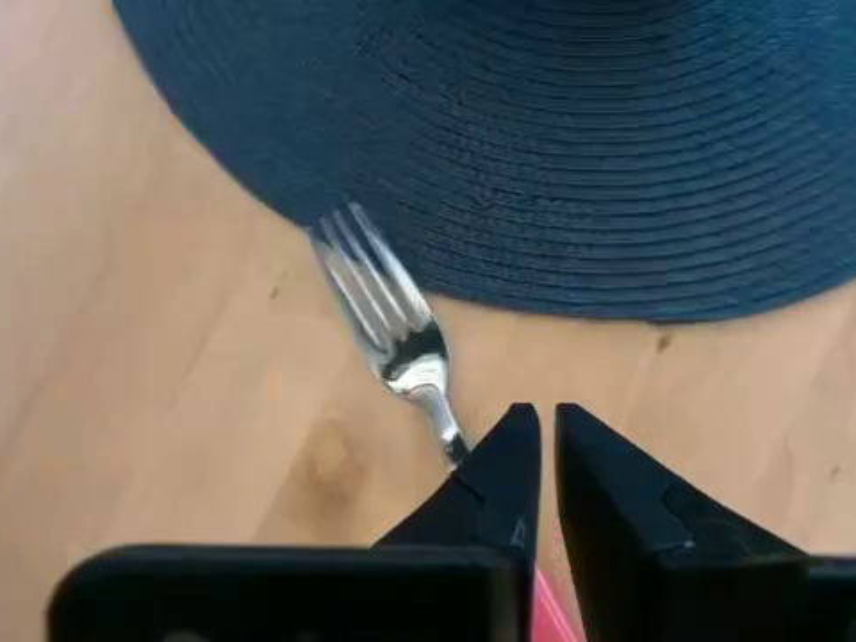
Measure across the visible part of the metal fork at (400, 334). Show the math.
Actual size ≈ 2.6 cm
Edges: (369, 351), (436, 317)
Apparent size = √((436 - 369)² + (351 - 317)²) = 75 px
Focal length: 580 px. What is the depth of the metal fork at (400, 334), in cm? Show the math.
Distance = focal length × actual size / apparent size = 580 × 2.6 / 75 = 20.1 cm
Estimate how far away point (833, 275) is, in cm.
19.7
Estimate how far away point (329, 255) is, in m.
0.202
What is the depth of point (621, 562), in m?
0.063
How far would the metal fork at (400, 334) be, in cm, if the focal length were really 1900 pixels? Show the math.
Distance = focal length × actual size / apparent size = 1900 × 2.6 / 75 = 65.9 cm
